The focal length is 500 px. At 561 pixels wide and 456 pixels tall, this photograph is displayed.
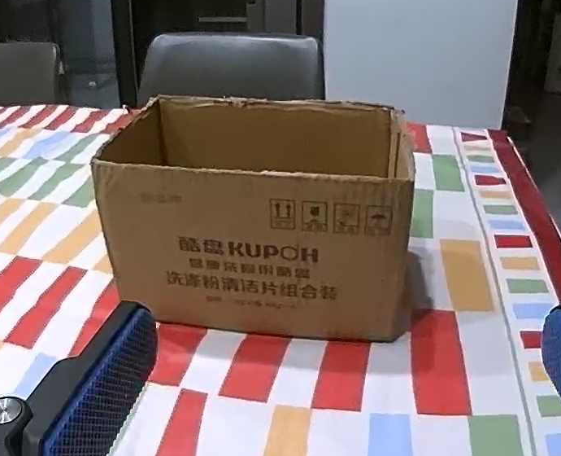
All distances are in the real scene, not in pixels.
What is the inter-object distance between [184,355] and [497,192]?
428mm

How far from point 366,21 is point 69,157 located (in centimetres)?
104.0

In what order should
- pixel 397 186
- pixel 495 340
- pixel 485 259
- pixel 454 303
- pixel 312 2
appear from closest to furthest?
pixel 397 186, pixel 495 340, pixel 454 303, pixel 485 259, pixel 312 2

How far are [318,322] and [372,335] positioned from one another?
1.78 inches

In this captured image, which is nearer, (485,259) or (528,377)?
(528,377)

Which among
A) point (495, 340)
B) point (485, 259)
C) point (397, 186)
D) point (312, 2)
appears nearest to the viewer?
point (397, 186)

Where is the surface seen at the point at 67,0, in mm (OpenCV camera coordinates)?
(-866, -845, 1692)

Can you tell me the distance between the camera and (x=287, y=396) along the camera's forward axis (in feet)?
1.169

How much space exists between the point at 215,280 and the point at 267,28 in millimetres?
1530

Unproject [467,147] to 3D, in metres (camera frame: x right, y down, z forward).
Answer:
(0.278, -0.116, 0.703)

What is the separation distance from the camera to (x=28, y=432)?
75 millimetres

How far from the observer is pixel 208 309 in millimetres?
400

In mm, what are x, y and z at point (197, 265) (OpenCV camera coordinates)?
(-62, 28, 374)

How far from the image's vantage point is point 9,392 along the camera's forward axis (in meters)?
0.349

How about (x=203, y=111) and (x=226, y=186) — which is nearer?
(x=226, y=186)

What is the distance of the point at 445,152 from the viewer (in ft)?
2.273

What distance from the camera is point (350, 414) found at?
13.37 inches

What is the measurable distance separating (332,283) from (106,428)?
0.918 feet

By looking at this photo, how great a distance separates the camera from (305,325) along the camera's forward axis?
393 millimetres

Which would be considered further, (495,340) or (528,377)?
(495,340)

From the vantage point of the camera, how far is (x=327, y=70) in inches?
59.52

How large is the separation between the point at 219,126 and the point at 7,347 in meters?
0.285

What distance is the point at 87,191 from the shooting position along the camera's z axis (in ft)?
2.029
